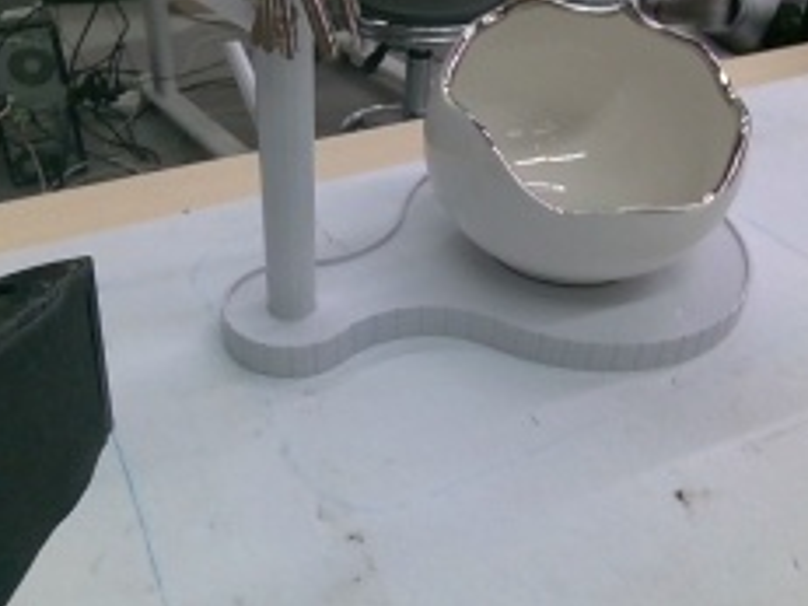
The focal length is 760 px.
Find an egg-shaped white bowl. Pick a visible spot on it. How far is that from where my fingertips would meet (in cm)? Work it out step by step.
Where the fingertips would meet: at (456, 299), depth ≈ 11.4 cm
Egg-shaped white bowl: at (589, 124), depth ≈ 37.4 cm
Forward = object depth - fingertip depth = 37.4 - 11.4 = 26.0 cm
Right of the fingertips ≈ 8.8 cm
Down from the fingertips ≈ -6.9 cm
Distance = √(forward² + right² + down²) = √(26.0² + 8.8² + (-6.9)²) = 28.3 cm
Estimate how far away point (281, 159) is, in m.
0.27
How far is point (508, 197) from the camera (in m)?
0.29
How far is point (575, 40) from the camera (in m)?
0.35
